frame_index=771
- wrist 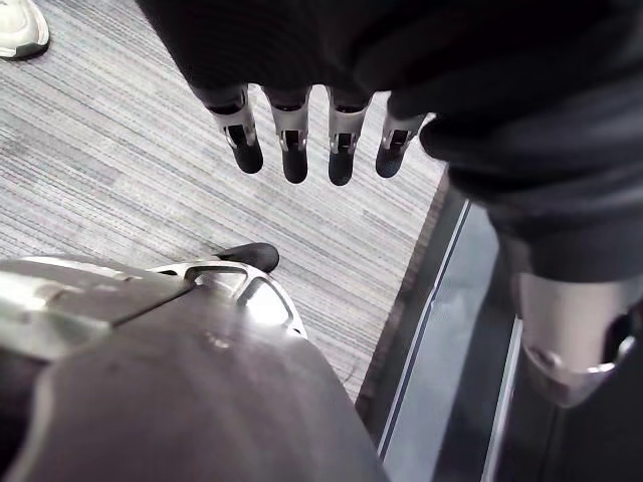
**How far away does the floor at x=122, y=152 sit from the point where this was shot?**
Around 0.534 metres.

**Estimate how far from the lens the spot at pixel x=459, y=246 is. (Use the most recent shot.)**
Around 0.567 metres.

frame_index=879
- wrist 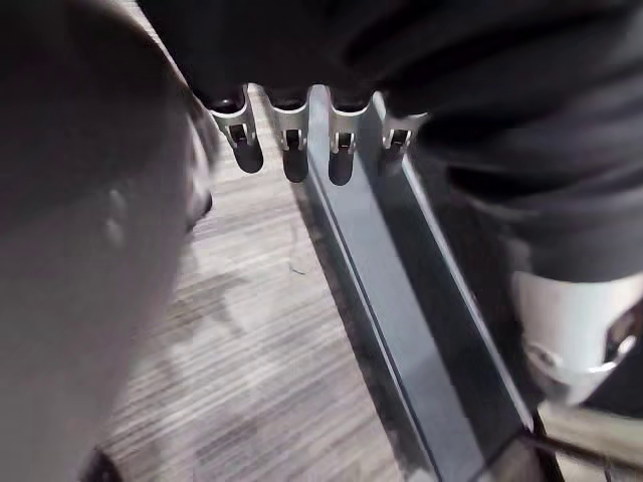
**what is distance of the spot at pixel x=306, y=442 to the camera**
Around 0.556 metres.

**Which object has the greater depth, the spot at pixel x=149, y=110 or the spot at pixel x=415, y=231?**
The spot at pixel x=415, y=231.

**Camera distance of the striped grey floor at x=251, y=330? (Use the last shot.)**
Around 0.561 metres.

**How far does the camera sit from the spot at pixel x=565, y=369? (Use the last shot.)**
Around 0.106 metres.

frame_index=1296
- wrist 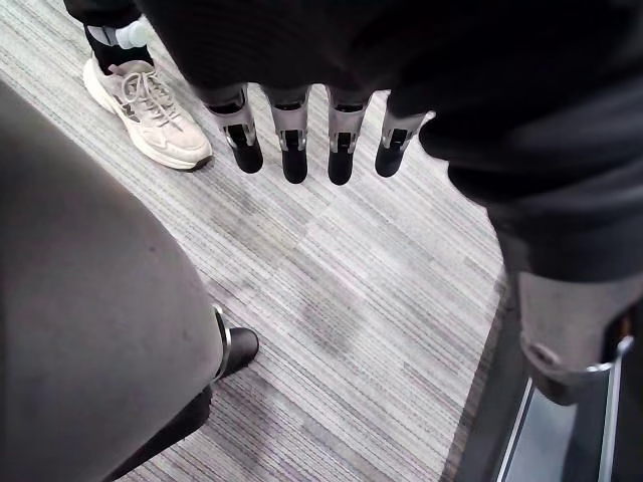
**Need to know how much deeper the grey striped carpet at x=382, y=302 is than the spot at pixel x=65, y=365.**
Around 0.542 metres.

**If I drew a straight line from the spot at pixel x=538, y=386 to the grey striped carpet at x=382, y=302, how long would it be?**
Around 0.522 metres.

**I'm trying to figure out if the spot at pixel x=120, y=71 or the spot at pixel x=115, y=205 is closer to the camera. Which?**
The spot at pixel x=115, y=205.

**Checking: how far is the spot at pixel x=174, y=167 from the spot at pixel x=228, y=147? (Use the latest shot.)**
Around 0.116 metres.

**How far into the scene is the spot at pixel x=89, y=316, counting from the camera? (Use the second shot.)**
Around 0.105 metres.

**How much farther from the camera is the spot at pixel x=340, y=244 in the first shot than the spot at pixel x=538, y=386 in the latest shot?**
0.540 metres.

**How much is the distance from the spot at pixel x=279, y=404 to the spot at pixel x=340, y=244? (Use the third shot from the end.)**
Around 0.535 metres.

